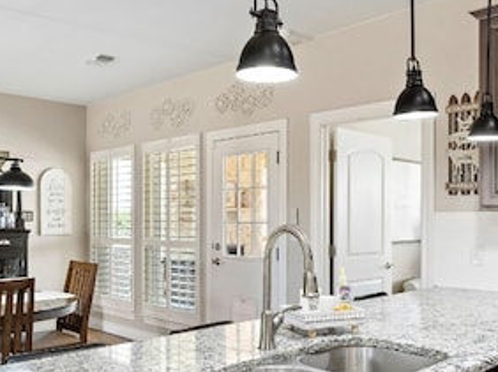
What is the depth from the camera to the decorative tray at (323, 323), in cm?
204.3
